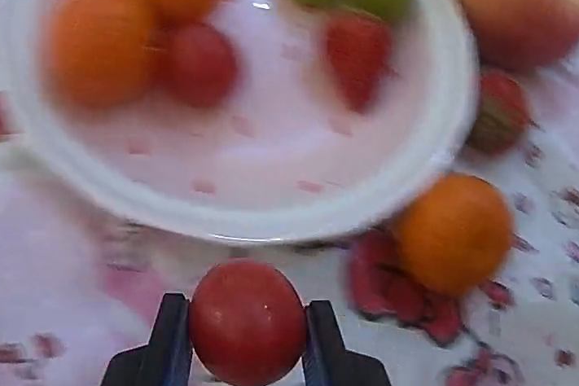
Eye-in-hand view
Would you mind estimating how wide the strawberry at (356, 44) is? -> Roughly 2.6 centimetres.
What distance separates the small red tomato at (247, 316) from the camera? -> Depth: 10.0 centimetres.
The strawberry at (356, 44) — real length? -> Around 3.6 centimetres long.
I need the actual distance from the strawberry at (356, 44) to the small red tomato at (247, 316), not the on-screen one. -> It comes to 13.0 centimetres.
